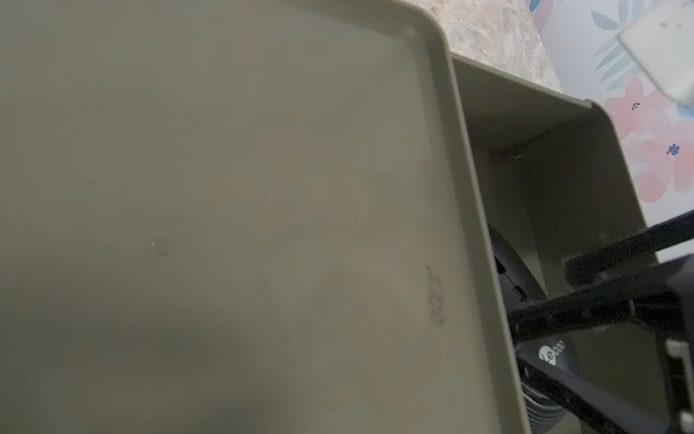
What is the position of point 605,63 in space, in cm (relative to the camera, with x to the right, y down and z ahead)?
(32.4, -19.1, 73.9)

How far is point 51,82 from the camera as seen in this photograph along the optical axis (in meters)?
0.110

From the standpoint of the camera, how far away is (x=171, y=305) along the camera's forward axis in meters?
0.114

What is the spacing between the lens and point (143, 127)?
0.400 ft

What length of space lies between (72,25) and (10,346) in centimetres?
8.0

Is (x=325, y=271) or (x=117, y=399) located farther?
(x=325, y=271)

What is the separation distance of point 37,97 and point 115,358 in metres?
0.064

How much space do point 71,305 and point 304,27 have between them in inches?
4.63

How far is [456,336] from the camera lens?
0.167 m

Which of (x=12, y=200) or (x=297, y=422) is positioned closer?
(x=12, y=200)

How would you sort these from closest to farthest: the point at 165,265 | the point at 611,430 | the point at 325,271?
the point at 165,265
the point at 325,271
the point at 611,430

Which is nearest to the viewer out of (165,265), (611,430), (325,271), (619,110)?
(165,265)

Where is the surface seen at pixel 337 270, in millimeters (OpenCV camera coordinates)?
(-4, 15, 147)

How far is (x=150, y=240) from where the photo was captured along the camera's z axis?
0.115m

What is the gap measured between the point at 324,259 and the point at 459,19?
55.9 cm

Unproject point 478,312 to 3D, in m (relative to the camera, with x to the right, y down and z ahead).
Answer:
(0.040, 0.029, 0.176)

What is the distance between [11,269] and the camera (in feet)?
0.305

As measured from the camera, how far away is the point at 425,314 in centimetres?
16.2

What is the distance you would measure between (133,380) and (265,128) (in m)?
0.078

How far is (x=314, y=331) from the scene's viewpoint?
136mm

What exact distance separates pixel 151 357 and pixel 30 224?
0.133 feet

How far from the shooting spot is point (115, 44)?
12.4 cm

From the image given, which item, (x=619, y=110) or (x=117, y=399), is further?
(x=619, y=110)
